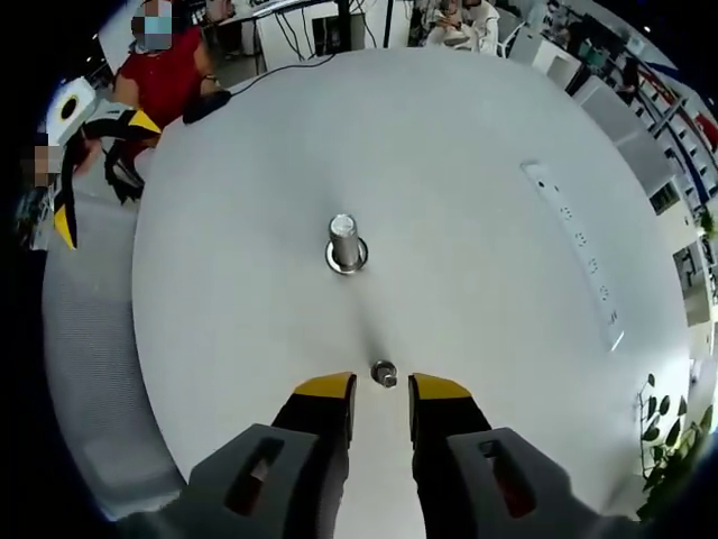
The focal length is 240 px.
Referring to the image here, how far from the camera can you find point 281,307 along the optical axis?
0.205 metres

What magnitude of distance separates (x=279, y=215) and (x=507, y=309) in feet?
0.829

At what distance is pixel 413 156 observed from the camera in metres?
0.262

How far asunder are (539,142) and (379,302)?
0.398m

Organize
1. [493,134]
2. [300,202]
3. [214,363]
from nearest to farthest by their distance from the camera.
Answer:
[214,363] < [300,202] < [493,134]

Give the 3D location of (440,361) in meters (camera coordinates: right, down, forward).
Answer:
(0.061, 0.077, 0.193)

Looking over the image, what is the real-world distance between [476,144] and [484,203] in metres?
0.108

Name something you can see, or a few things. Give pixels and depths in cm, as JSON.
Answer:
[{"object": "small bolt", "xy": [384, 374], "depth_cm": 18.2}]

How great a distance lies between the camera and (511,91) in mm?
357

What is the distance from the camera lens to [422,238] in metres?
0.228

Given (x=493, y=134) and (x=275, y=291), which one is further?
(x=493, y=134)

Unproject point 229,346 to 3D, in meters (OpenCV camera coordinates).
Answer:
(-0.135, 0.070, 0.191)

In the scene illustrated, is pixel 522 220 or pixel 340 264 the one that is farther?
pixel 522 220

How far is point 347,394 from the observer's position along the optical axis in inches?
3.30

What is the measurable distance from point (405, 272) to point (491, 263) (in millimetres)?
93

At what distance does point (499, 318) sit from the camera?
20.5cm

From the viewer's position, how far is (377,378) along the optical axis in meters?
0.183

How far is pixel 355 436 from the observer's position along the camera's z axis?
171mm
